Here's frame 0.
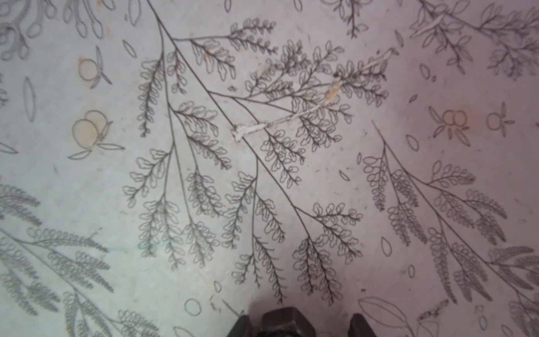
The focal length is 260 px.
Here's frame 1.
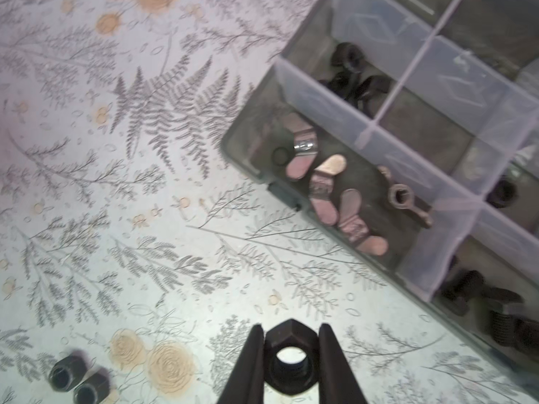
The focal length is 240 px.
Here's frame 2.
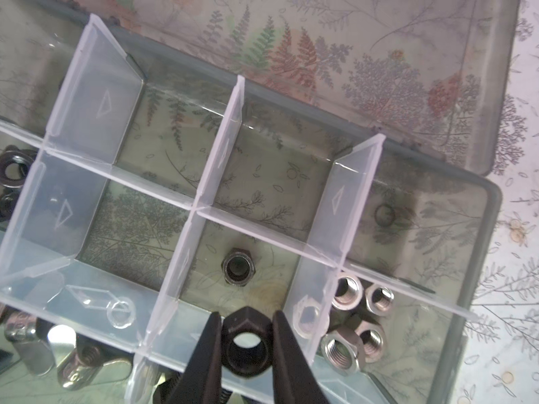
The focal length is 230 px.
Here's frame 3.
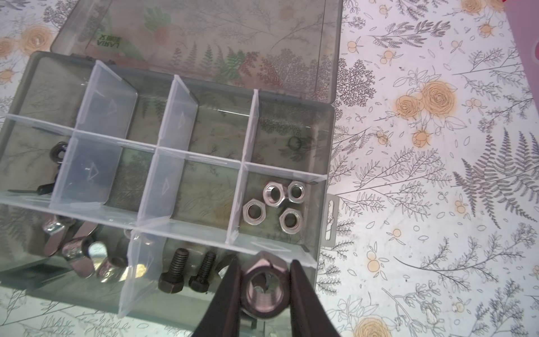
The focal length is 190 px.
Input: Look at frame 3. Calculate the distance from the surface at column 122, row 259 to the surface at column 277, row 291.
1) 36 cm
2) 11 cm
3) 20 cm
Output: 3
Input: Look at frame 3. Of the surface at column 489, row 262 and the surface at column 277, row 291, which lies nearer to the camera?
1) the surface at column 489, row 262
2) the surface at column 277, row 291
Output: 2
